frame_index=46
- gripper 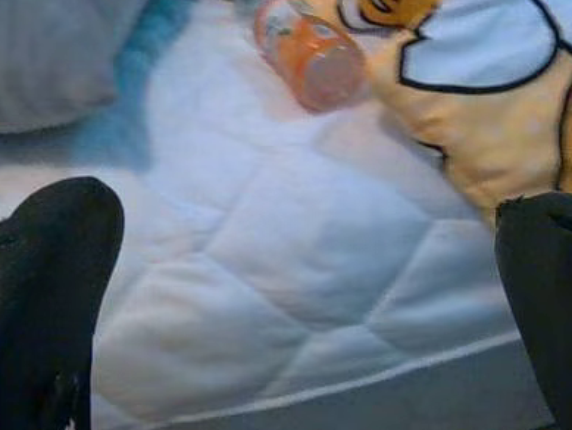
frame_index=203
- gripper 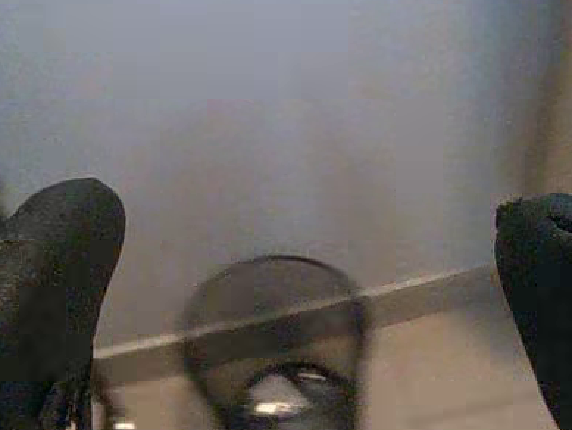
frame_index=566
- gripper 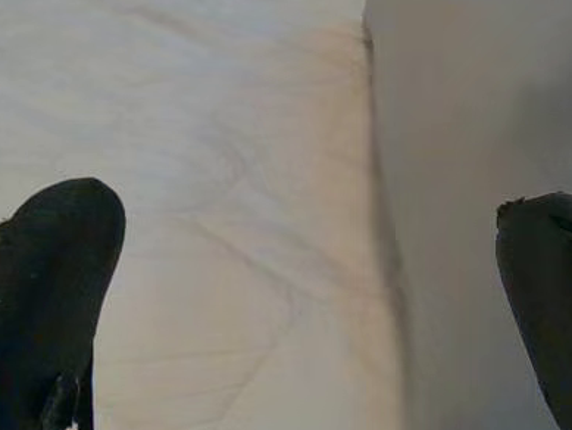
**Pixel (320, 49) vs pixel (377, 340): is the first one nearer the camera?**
no

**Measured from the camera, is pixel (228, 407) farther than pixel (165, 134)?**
no

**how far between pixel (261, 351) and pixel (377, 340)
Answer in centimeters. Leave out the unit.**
5.7

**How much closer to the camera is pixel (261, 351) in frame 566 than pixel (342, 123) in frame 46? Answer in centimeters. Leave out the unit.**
12.5

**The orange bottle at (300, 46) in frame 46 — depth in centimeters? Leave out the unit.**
42.1

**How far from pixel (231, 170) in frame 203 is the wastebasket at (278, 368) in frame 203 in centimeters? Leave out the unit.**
36.6

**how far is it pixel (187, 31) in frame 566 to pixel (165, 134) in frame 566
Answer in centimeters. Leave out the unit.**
13.6

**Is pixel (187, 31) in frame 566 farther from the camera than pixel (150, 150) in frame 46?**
yes

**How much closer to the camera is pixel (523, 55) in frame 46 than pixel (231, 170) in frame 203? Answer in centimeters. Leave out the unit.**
45.0

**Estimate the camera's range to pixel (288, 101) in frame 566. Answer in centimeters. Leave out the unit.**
43.2

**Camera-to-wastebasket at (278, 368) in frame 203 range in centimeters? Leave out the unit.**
100.5

